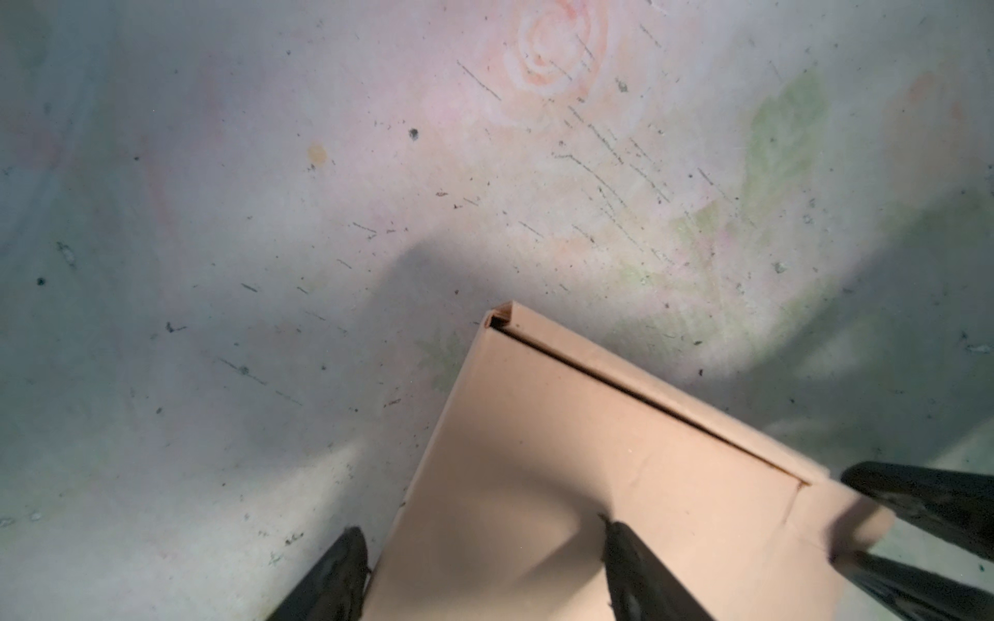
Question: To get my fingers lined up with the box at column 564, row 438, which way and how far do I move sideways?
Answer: Right by 1.9 centimetres

